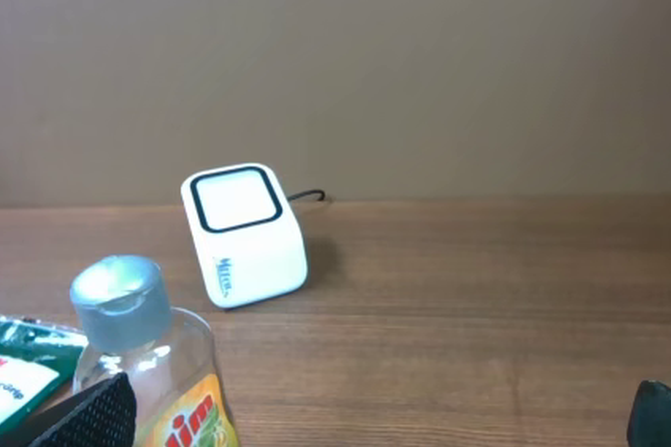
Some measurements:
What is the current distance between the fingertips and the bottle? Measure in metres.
about 0.128 m

